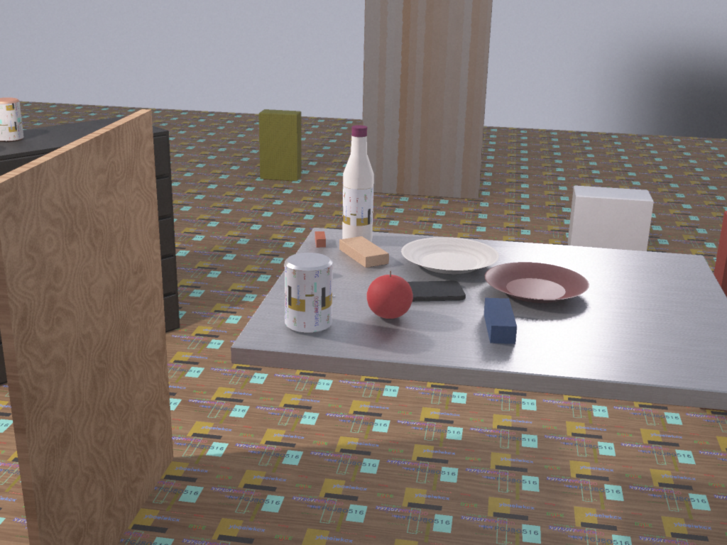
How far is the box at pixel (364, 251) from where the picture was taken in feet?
5.5
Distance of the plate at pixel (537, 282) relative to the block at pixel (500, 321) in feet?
0.8
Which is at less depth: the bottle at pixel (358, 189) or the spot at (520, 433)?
bottle at pixel (358, 189)
